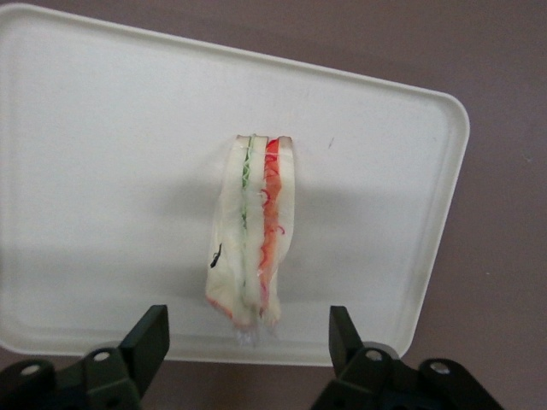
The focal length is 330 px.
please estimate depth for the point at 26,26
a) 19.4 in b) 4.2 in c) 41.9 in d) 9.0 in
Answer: d
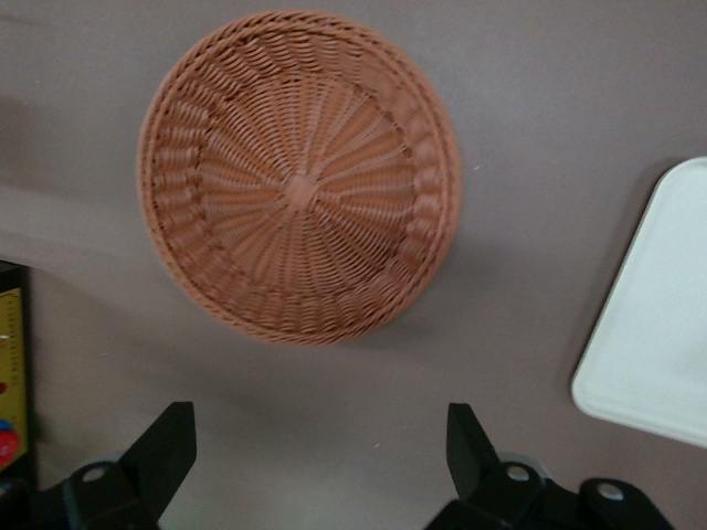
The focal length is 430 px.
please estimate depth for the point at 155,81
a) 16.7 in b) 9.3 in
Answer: a
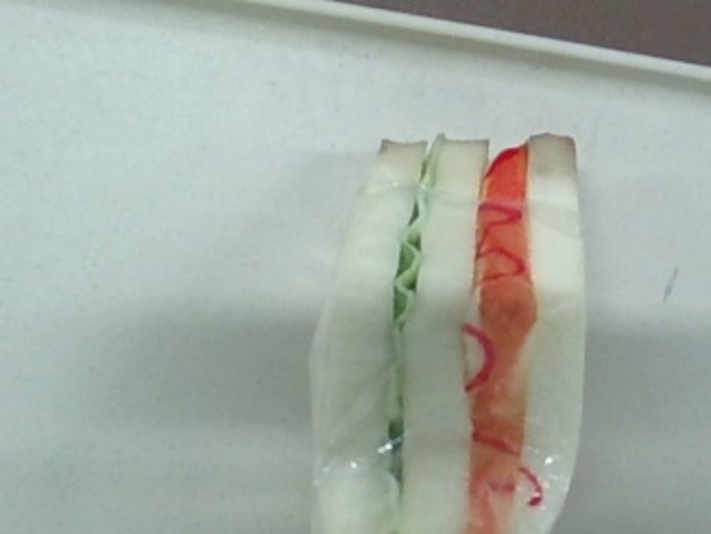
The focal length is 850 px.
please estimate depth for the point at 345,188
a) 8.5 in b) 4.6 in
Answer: a
